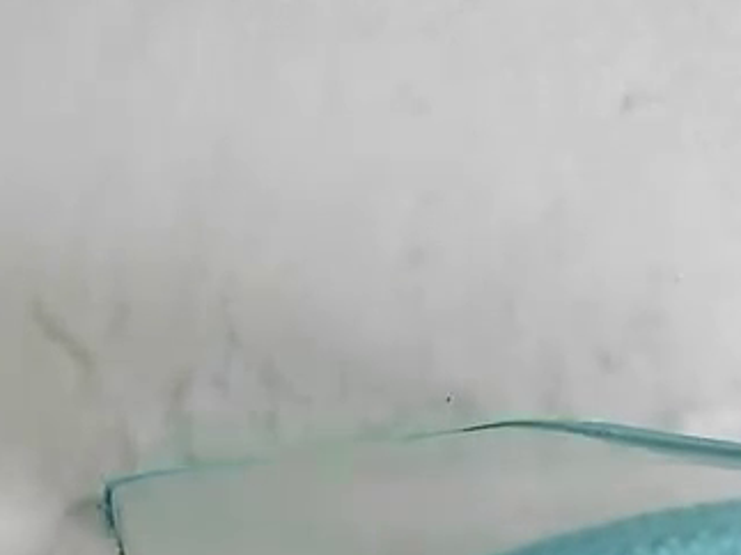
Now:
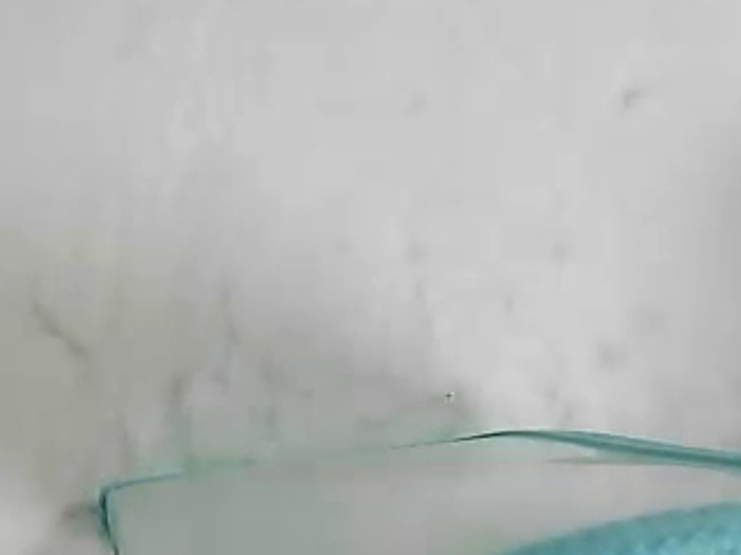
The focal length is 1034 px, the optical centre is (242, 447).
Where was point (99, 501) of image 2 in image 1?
[104, 496]
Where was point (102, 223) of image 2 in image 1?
[102, 227]
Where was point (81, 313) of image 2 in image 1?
[81, 316]
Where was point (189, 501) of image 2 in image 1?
[188, 502]
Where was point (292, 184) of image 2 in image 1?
[291, 189]
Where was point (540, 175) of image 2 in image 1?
[538, 179]
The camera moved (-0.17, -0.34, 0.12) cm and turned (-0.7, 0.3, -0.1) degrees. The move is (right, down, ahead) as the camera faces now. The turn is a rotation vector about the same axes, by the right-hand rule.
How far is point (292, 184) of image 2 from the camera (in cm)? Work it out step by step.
Match in image 1: (291, 189)
Lens distortion: small
Corrected for the turn = (291, 189) rotated by (0.7, -0.3, 0.1) degrees = (286, 176)
Shift in y = 176 - 184 = -8 px, too small to triangulate
Estimated depth ≈ 31.7 cm
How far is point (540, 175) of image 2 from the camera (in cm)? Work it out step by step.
Match in image 1: (538, 179)
Lens distortion: small
Corrected for the turn = (538, 179) rotated by (0.7, -0.3, 0.1) degrees = (534, 166)
Shift in y = 166 - 175 = -9 px, too small to triangulate
Estimated depth ≈ 32.0 cm
